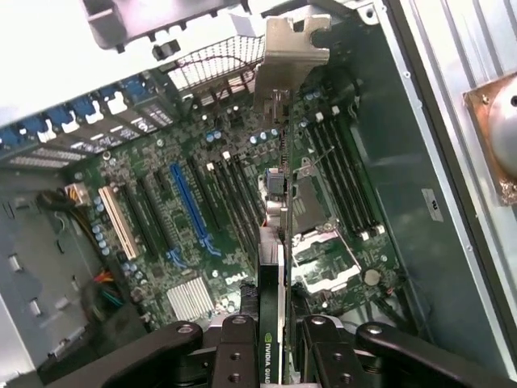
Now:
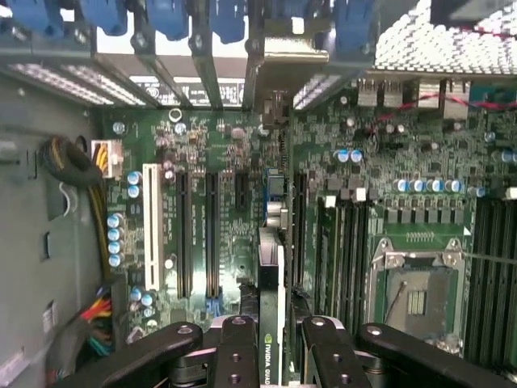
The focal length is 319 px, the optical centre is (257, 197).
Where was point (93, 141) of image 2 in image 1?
[65, 187]
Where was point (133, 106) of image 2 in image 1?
[81, 160]
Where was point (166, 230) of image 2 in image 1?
[129, 223]
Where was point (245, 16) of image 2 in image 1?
[92, 101]
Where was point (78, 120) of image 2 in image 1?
[54, 179]
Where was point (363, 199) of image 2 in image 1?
[229, 157]
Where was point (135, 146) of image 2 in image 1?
[92, 182]
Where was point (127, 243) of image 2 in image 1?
[110, 239]
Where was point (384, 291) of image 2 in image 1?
hidden
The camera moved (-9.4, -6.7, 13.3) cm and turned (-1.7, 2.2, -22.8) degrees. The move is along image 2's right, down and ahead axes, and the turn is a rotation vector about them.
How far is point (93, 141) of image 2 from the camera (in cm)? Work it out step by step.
In image 1: (65, 187)
Lens distortion: small
With the camera's turn undone = (65, 187) rotated by (1.7, -2.2, 22.8) degrees = (69, 99)
Parallax in y = 99 - 141 = -42 px
Pixels from centre = 99 - 197 = -98 px
Depth = (focal length * move down - pixels from centre * move ahead) / parallax = (319 * (-6.7) - (-98) * 13.3) / (-42) = (-2137.3 - (-1303.4)) / (-42) = -833.9 / (-42) = 19.9 cm
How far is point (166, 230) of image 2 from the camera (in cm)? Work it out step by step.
In image 1: (129, 223)
Lens distortion: small
With the camera's turn undone = (129, 223) rotated by (1.7, -2.2, 22.8) degrees = (117, 159)
Parallax in y = 159 - 230 = -71 px
Pixels from centre = 159 - 197 = -38 px
Depth = (focal length * move down - pixels from centre * move ahead) / parallax = (319 * (-6.7) - (-38) * 13.3) / (-71) = (-2137.3 - (-505.4)) / (-71) = -1631.9 / (-71) = 23.0 cm
